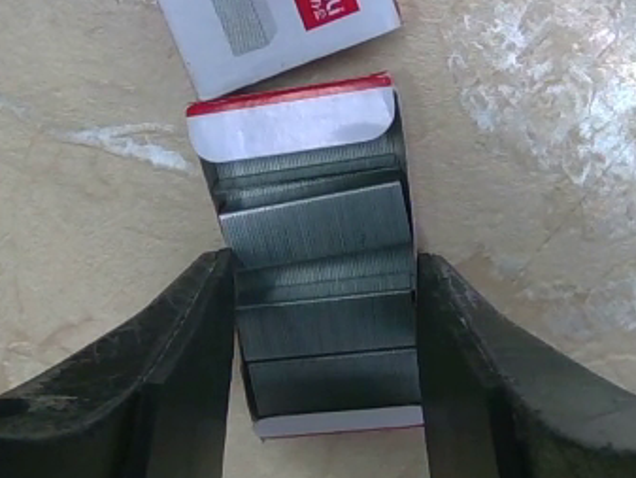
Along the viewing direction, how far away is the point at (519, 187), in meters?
about 0.146 m
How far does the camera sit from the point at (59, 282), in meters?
about 0.161 m
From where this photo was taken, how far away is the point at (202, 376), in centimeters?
about 10.5 cm
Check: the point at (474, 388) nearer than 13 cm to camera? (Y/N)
Y
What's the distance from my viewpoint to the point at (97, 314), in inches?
about 6.4 in
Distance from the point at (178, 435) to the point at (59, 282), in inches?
about 3.2 in
